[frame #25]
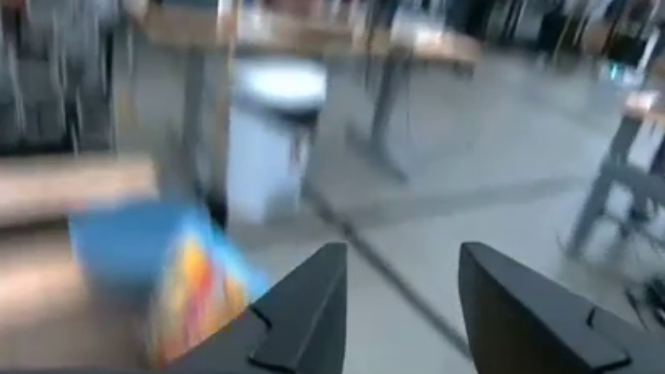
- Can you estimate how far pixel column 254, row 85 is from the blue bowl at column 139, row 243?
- 1.60 meters
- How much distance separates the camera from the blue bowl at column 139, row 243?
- 0.59 meters
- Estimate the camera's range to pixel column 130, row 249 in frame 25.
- 0.58 meters
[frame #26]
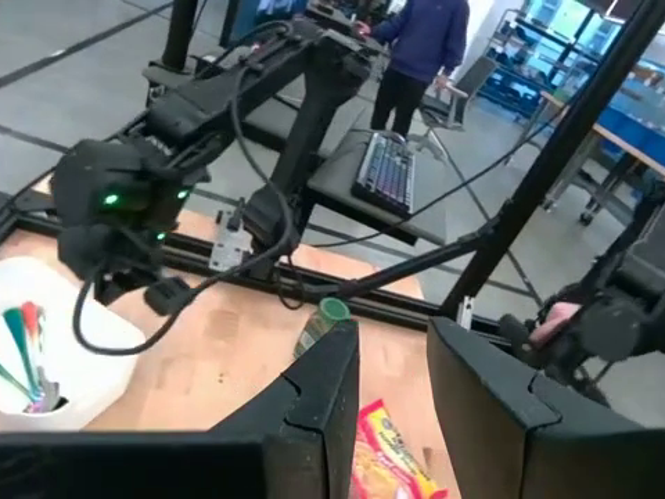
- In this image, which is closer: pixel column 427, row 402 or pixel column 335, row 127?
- Pixel column 427, row 402
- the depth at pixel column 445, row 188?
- 1.26 meters
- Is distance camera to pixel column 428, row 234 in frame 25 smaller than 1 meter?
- No
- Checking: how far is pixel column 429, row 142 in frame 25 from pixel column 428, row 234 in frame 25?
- 1.14 meters
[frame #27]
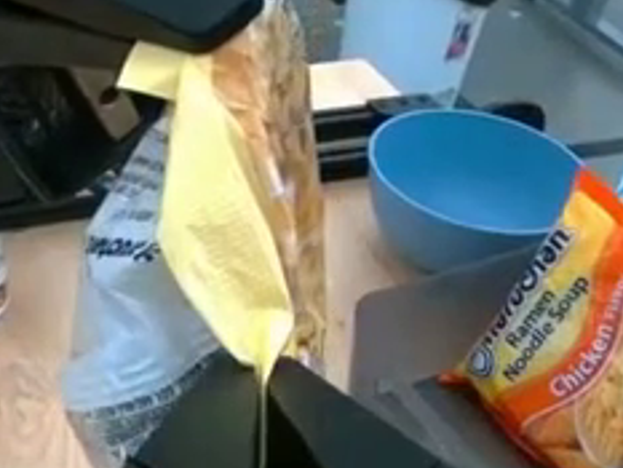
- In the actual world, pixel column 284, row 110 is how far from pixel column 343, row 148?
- 0.59 meters
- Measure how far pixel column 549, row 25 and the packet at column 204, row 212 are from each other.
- 3.40 meters
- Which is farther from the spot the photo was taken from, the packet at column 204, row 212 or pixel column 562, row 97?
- Pixel column 562, row 97
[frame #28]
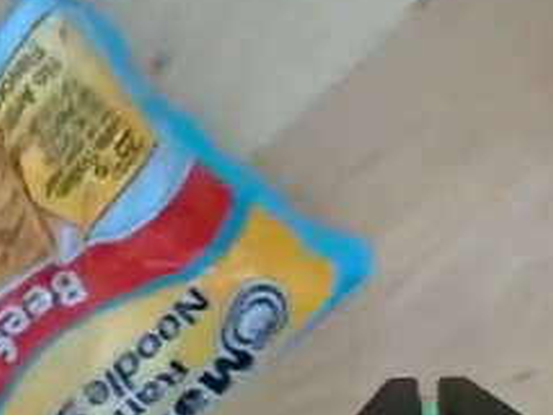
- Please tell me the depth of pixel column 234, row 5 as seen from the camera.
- 0.22 meters
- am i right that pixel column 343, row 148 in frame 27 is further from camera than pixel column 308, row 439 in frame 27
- Yes
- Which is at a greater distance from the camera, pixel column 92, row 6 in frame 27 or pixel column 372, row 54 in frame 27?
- Pixel column 372, row 54 in frame 27
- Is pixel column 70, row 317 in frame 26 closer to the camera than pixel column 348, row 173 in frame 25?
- Yes
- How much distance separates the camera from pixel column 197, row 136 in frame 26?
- 0.44 meters
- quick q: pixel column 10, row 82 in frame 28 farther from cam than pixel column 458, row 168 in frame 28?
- No
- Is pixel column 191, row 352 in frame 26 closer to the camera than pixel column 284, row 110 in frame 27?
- No
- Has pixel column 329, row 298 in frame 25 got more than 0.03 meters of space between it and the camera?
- Yes
